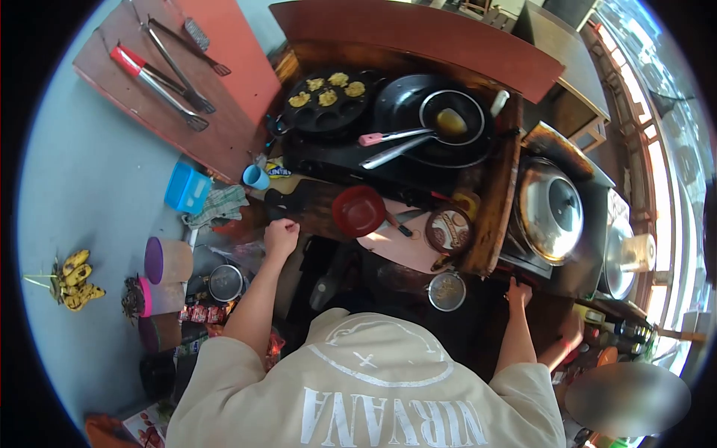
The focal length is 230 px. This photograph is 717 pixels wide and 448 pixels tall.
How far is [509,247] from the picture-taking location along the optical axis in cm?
65.0

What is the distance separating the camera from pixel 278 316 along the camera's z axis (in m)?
1.242

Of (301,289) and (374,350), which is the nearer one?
(374,350)

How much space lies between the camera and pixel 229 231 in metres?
0.758

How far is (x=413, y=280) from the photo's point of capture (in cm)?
83.4

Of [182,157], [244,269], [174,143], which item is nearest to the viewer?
[174,143]

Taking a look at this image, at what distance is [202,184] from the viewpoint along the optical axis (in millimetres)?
546

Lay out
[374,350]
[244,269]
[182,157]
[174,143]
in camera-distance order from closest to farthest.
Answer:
[374,350]
[174,143]
[182,157]
[244,269]

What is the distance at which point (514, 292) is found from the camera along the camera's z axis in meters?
0.573

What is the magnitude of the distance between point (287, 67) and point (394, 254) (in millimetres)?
788

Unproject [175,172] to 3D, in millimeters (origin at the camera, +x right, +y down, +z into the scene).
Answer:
(-580, -174, 482)

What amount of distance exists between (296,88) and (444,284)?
2.586 ft

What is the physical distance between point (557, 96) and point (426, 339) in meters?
2.040

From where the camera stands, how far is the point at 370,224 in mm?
703

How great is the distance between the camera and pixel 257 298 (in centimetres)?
40.8

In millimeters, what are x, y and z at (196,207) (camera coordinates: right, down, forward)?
(-537, -74, 557)

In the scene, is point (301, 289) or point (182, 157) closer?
point (182, 157)

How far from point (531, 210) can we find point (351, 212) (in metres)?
0.536

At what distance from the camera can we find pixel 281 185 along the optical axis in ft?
2.484

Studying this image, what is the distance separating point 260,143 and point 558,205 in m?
0.970

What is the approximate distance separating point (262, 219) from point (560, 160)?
3.941ft

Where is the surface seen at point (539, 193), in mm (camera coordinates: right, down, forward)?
(483, -109, 521)

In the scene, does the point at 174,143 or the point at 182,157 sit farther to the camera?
the point at 182,157
